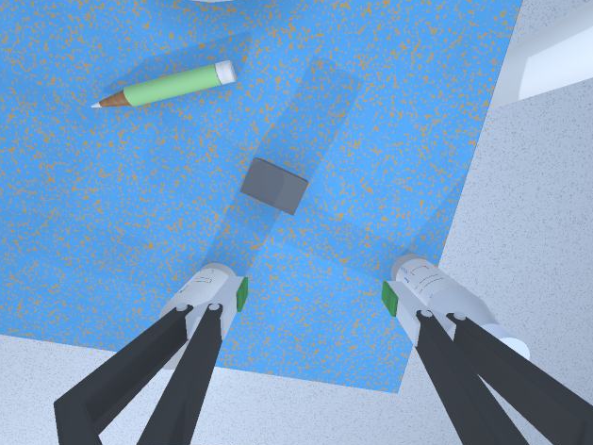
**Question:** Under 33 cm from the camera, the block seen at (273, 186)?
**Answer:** Yep

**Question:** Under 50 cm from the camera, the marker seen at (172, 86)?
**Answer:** Yep

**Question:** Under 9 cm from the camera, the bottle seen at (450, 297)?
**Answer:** Nope

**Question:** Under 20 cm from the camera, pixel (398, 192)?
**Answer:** Nope

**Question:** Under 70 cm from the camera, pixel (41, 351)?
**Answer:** Nope

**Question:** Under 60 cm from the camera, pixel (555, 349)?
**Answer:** Nope

